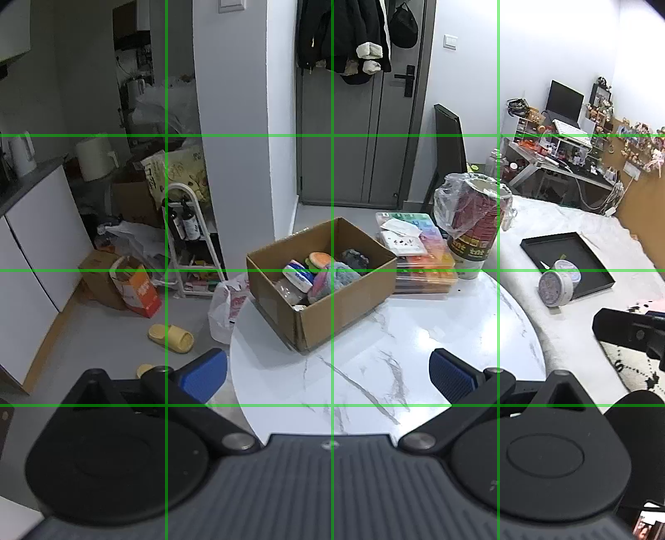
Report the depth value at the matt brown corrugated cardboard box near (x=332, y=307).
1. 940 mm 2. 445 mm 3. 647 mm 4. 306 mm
2

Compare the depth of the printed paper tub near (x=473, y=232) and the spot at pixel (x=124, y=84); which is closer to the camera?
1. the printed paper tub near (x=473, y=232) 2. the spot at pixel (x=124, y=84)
1

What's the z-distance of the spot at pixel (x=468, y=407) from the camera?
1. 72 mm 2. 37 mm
1

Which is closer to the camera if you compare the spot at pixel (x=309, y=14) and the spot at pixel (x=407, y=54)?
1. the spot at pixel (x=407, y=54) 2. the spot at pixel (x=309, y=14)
2

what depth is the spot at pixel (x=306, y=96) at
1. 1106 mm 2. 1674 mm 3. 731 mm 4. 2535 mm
2

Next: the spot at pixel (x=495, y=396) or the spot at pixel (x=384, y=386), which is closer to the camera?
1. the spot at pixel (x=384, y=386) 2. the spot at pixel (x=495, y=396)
2

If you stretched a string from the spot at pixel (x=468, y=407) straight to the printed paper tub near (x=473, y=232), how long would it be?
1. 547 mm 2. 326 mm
1

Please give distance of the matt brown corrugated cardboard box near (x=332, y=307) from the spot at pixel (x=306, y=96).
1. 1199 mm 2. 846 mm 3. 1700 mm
3

